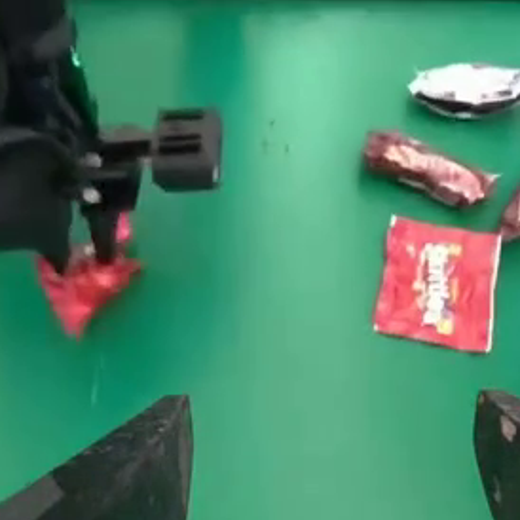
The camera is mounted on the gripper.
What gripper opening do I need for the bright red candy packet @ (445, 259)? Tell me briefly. The physical width of the bright red candy packet @ (445, 259) comes out to 7.1 cm.
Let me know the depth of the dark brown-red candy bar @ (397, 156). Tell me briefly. The depth of the dark brown-red candy bar @ (397, 156) is 42.7 cm.
